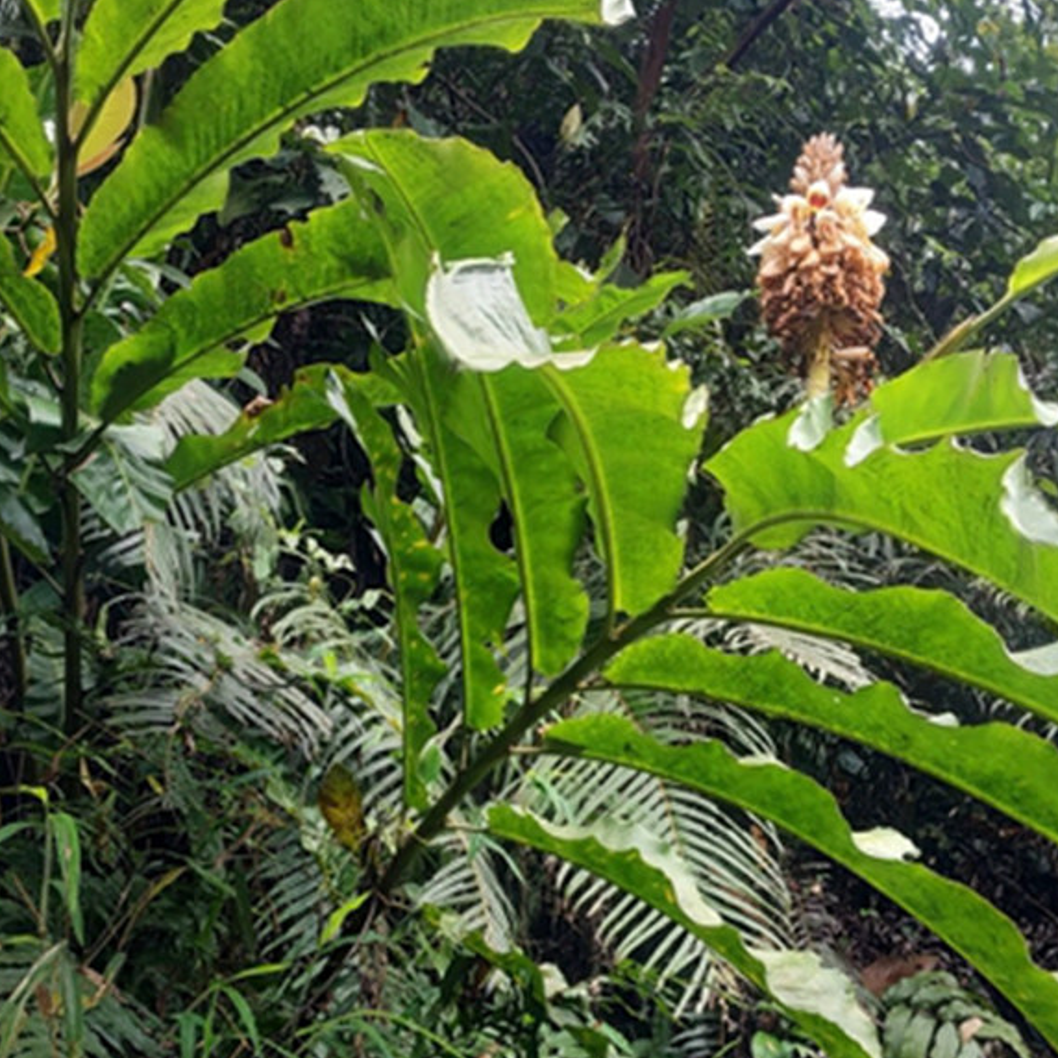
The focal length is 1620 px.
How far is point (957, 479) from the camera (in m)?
0.805
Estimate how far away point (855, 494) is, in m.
0.837
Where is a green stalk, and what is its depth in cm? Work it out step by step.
Pixel: (71, 391)
Endpoints: (63, 60), (71, 729)
Size in pixels = √((71 − 63)² + (729 − 60)²) = 669 px
True size ≈ 45.2 cm
Depth = focal length × true size / size in pixels = 1620 × 45.2 / 669 = 109.5 cm
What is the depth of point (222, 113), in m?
1.048
